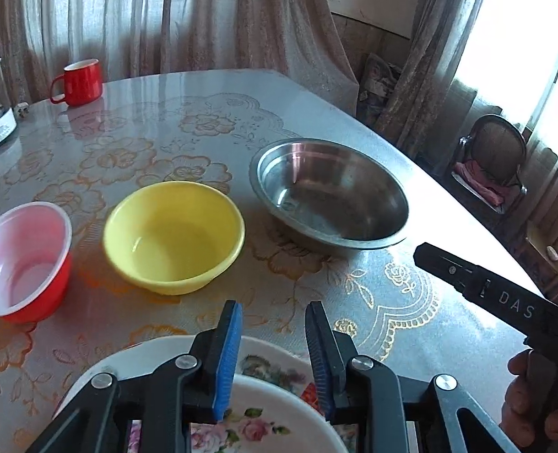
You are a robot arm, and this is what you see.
Of the pair point [411, 60] and point [236, 428], the one farther out is point [411, 60].
From the look of it, point [121, 168] is 31.4 centimeters from the camera.
From the viewpoint of this photo, point [442, 220] is 36.7 centimeters away.
Of point [313, 88] and point [270, 246], the camera is closer to point [270, 246].
A string stretched from point [313, 88] to point [386, 122] would measure 83.6 centimeters.
